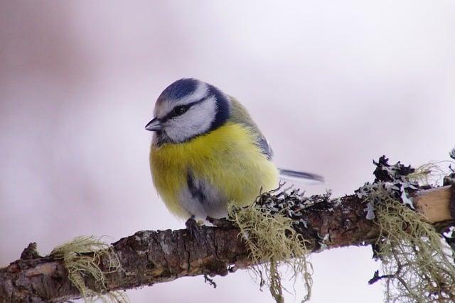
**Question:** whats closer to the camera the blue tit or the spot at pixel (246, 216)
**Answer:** spot at pixel (246, 216)

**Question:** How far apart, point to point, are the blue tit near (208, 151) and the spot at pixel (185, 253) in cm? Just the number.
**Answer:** 6.9

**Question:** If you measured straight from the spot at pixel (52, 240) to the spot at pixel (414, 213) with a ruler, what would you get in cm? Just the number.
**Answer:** 19.5

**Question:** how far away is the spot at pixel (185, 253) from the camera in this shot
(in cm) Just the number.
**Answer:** 31.8

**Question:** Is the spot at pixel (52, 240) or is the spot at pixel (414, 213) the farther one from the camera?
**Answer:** spot at pixel (52, 240)

